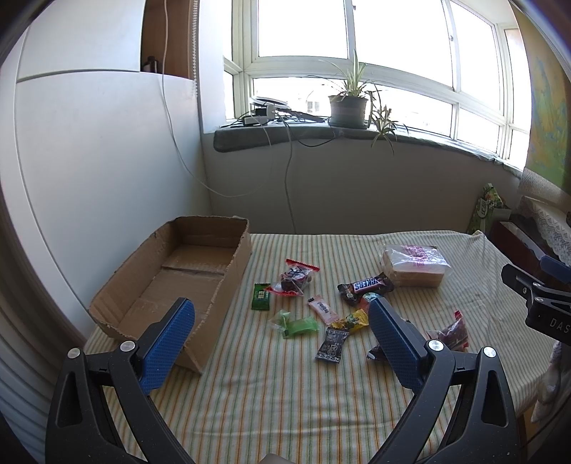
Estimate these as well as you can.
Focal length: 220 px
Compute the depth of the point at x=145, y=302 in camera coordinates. Approximately 0.28 meters.
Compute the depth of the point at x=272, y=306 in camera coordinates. Approximately 0.29 meters.
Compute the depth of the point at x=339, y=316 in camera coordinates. Approximately 0.27 meters.
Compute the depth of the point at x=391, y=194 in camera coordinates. Approximately 0.72 meters.
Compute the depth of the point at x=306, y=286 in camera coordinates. Approximately 0.32 meters.
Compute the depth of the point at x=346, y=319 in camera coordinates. Approximately 0.25 meters.
